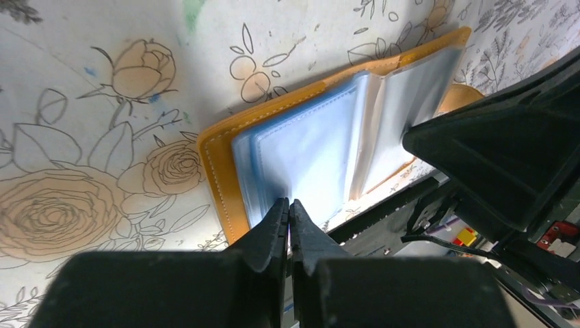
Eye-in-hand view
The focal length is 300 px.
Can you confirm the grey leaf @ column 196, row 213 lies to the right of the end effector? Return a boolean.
false
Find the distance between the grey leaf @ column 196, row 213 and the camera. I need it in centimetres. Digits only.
13.4
